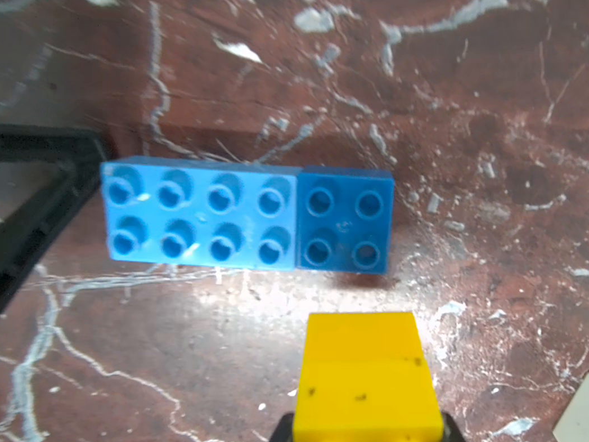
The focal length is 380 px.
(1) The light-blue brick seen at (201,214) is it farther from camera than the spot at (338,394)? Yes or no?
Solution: yes
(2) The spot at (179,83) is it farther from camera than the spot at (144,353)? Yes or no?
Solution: no
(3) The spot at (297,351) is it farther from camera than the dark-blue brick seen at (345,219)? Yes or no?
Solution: yes
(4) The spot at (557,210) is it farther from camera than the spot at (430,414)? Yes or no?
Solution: yes
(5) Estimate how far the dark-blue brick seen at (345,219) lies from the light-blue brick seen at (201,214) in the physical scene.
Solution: approx. 1.9 inches
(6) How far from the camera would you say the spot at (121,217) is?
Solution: approx. 5.6 inches
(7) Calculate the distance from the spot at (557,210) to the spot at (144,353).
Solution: approx. 7.0 inches
